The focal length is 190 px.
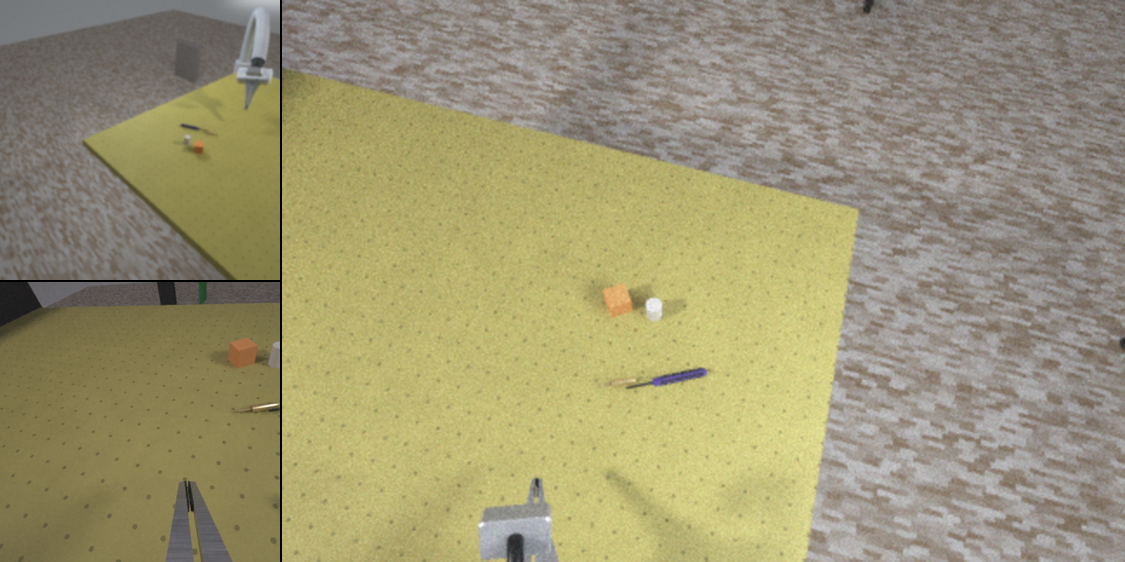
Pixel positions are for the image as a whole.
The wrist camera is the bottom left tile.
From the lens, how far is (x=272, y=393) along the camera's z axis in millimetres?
235

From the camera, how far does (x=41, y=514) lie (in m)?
0.216

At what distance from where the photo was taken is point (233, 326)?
1.279ft

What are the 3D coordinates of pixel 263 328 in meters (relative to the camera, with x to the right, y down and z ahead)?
(0.255, -0.193, 0.356)

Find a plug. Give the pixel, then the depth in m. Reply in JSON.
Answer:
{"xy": [259, 407], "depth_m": 0.216}

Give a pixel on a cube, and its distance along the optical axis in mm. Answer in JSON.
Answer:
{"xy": [242, 352], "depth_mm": 272}

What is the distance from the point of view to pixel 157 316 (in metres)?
0.526

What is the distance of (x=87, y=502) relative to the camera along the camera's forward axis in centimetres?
20.9

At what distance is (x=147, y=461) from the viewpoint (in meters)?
0.221

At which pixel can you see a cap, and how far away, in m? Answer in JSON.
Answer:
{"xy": [278, 354], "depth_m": 0.252}

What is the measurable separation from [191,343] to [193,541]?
353mm

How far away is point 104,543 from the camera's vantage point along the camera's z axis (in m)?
0.176

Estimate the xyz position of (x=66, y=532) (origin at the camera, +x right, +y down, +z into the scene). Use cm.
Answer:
(-6.5, 10.3, 19.5)

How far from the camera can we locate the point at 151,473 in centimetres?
20.9
